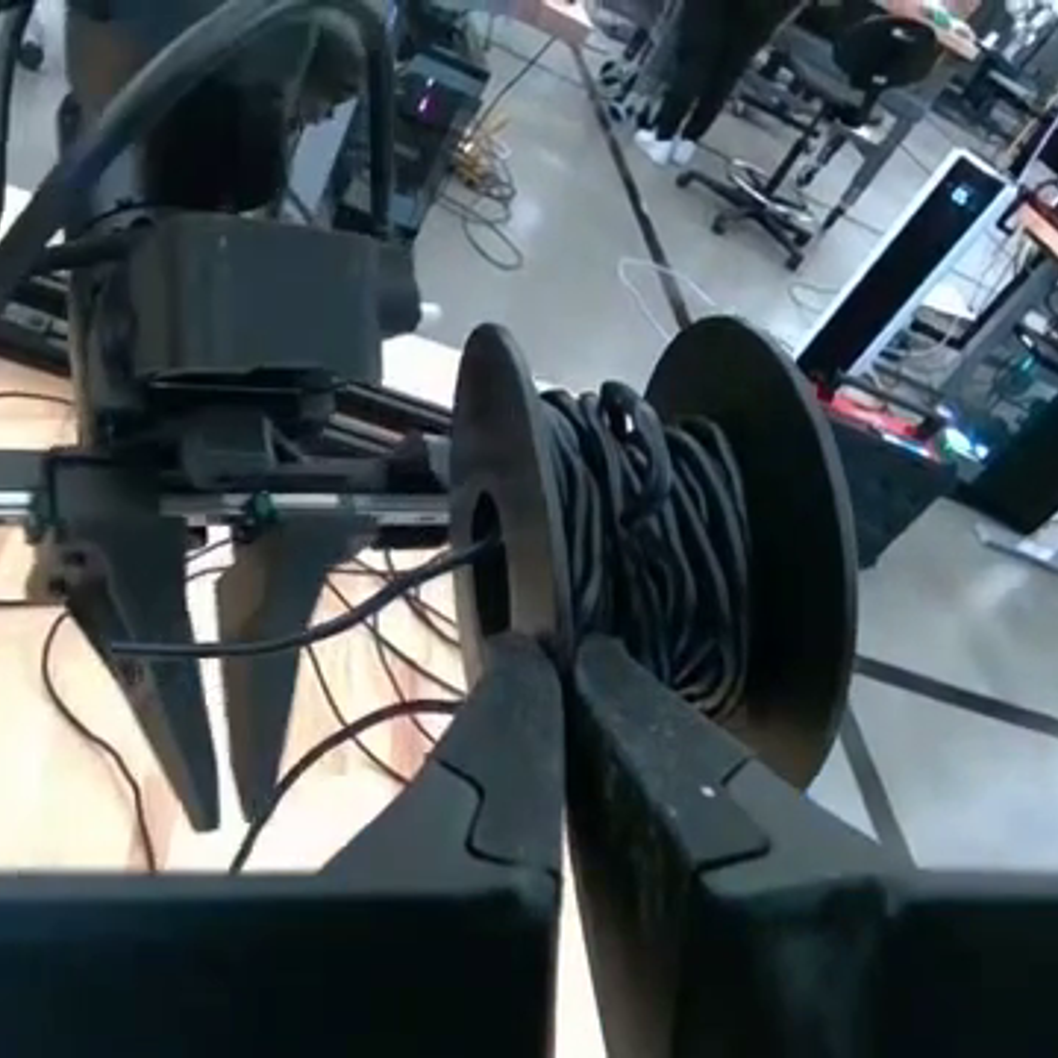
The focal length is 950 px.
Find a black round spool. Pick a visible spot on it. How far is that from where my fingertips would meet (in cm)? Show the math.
Where the fingertips would meet: at (553, 687), depth ≈ 10.9 cm
Black round spool: at (789, 465), depth ≈ 12.7 cm
Forward = object depth − fingertip depth = 12.7 − 10.9 = 1.8 cm
Right of the fingertips ≈ 3.3 cm
Down from the fingertips ≈ -2.6 cm
Distance = √(forward² + right² + down²) = √(1.8² + 3.3² + (-2.6)²) = 4.6 cm
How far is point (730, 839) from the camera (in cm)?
6.2
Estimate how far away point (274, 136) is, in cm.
24.3
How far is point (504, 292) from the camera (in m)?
2.83
